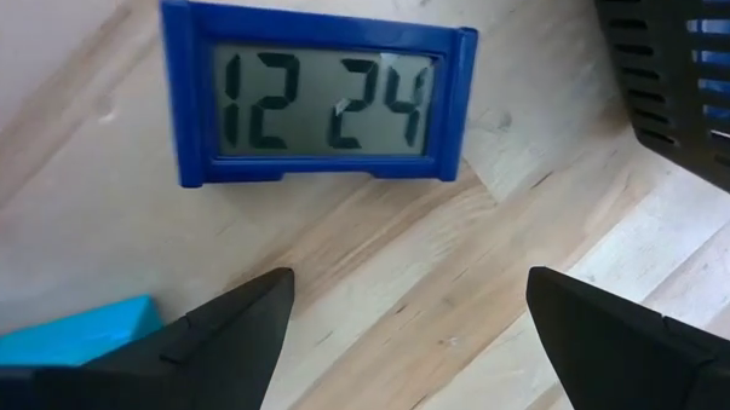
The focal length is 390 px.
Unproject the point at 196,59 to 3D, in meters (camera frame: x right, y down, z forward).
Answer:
(-0.031, -0.027, 0.073)

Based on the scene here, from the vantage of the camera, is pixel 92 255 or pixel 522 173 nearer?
pixel 92 255

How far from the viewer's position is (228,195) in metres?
0.097

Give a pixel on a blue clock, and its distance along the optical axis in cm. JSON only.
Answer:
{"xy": [316, 93], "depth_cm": 8.2}

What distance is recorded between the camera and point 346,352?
123mm

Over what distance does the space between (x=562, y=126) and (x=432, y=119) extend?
0.051 meters

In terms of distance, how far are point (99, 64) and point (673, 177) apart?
17.2 centimetres

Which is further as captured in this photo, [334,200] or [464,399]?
[464,399]

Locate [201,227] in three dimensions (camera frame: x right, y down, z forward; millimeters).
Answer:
(-41, 6, 98)

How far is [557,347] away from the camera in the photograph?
0.295 feet

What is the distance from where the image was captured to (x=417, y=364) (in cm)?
13.3

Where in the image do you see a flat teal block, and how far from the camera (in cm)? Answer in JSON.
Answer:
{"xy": [64, 333], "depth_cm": 9.0}

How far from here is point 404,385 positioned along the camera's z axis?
13.5cm

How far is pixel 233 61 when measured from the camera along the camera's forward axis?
2.99 inches

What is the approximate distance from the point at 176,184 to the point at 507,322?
11.5 centimetres

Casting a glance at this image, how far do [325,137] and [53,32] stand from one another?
0.183ft

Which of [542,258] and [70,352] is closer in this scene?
[70,352]

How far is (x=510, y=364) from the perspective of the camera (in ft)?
0.479

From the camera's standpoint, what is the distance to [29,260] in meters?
0.090
